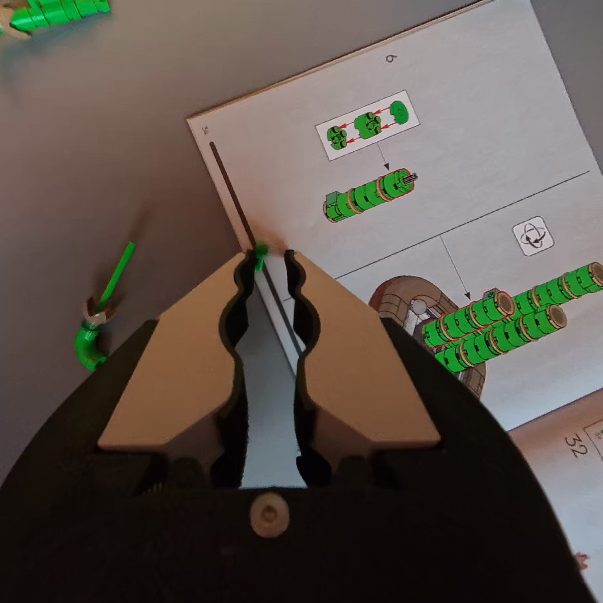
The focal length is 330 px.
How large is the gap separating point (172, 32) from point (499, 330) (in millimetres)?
210

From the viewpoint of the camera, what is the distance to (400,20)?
0.16 m

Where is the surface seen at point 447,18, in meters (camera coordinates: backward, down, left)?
(-0.161, -0.139, -0.071)

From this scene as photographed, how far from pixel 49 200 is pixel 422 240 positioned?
0.578 feet

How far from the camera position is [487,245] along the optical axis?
0.17 meters

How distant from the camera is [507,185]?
6.58 inches

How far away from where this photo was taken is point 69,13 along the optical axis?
0.441 feet

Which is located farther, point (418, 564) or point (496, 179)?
point (496, 179)

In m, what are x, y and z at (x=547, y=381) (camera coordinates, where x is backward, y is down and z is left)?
(-0.169, 0.036, -0.114)

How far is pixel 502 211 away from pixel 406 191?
4.8 cm

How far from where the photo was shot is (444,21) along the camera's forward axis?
160mm

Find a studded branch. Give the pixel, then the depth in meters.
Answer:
(37, 14), 0.130 meters

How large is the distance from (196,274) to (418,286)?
105 mm

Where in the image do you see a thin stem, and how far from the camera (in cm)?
(118, 272), 13.7 cm

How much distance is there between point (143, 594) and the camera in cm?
4.4

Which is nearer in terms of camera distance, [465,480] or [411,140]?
[465,480]

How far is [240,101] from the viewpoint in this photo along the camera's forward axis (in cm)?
15.0

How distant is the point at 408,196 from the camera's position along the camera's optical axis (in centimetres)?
16.2

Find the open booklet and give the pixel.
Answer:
(459, 126)

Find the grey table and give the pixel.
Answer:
(7, 165)
